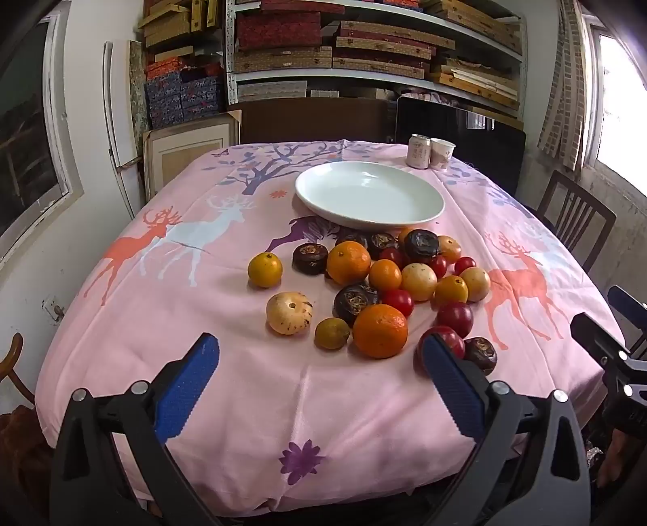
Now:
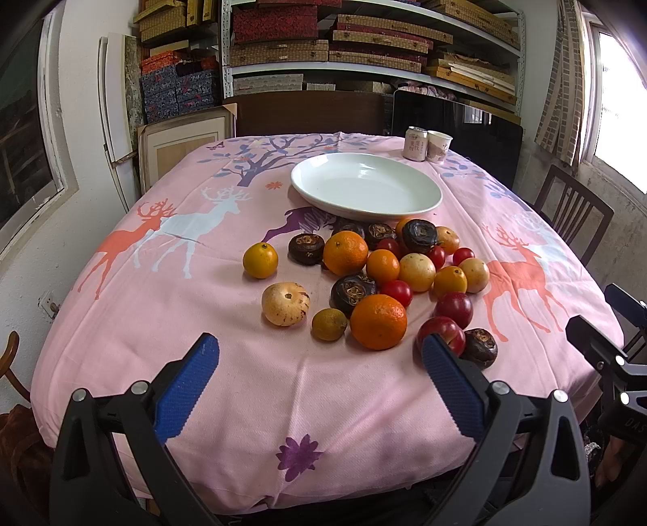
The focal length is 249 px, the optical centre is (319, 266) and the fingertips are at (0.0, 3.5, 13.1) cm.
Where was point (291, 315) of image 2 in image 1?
[295, 324]
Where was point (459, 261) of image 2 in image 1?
[460, 270]
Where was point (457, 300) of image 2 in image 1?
[457, 310]
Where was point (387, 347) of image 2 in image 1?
[388, 356]
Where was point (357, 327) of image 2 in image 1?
[359, 336]
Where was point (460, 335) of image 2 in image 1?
[460, 344]
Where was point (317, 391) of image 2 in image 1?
[318, 398]
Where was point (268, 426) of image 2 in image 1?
[271, 431]
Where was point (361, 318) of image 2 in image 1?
[363, 327]
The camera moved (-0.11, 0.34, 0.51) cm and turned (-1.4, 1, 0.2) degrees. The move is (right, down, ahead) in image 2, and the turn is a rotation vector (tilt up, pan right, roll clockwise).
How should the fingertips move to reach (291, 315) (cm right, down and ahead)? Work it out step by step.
In image 1: (295, 324)
Lens distortion: small
Without the rotation = (295, 324) rotated by (1.4, -1, -0.2) degrees = (291, 318)
Parallax in y = 318 - 315 = 3 px, too small to triangulate
Estimated depth ≈ 19.9 cm
Right of the camera = (x - centre x) · depth / focal length = (291 - 319) · 19.9 / 249 = -2.2 cm
Down from the camera = (y - centre y) · depth / focal length = (315 - 266) · 19.9 / 249 = 3.9 cm
Offset = (right, down, depth) - fingertips = (-2.2, 3.9, 19.9) - (0.0, 3.5, 13.1) = (-2.2, 0.4, 6.8) cm
If I closed now, would that point be between the fingertips? no
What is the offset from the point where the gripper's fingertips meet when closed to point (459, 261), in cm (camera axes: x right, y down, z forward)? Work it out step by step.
In image 1: (460, 270)
Lens distortion: too large to triangulate
Estimated depth ≈ 26.7 cm
Right of the camera ≈ 16.9 cm
Down from the camera ≈ -0.6 cm
Offset = (right, down, depth) - fingertips = (16.9, -0.6, 26.7) - (0.0, 3.5, 13.1) = (16.9, -4.1, 13.6) cm
If I closed now, would that point be between the fingertips? no
